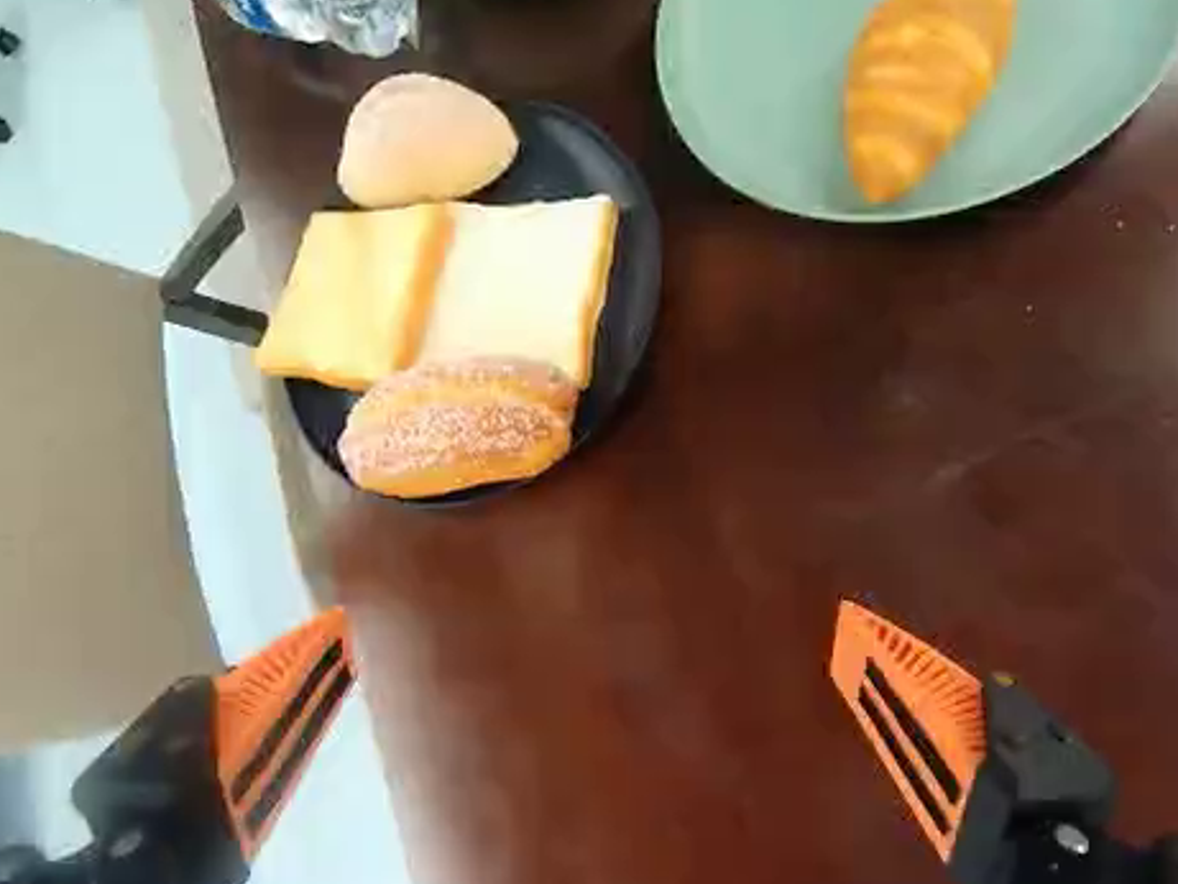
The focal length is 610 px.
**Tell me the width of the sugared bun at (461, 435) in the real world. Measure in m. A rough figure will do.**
About 0.06 meters.

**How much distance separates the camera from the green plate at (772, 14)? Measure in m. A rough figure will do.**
About 0.34 meters.

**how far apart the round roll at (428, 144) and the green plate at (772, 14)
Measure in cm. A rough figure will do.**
About 21 centimeters.

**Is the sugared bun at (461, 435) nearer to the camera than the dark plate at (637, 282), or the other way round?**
The sugared bun.

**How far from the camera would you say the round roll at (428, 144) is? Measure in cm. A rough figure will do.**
About 35 centimeters.

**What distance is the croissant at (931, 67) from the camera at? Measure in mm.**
About 274 millimeters.

